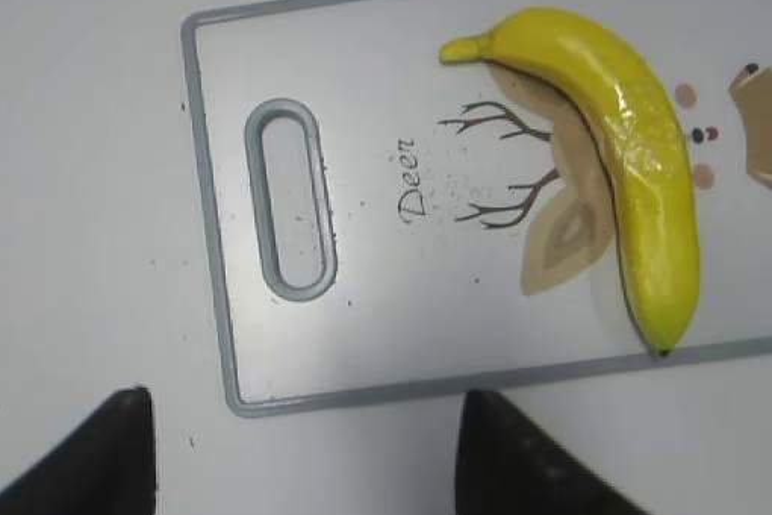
[INFO] planar TCP move to the banana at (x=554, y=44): 4.9 in to the right, 1.5 in up
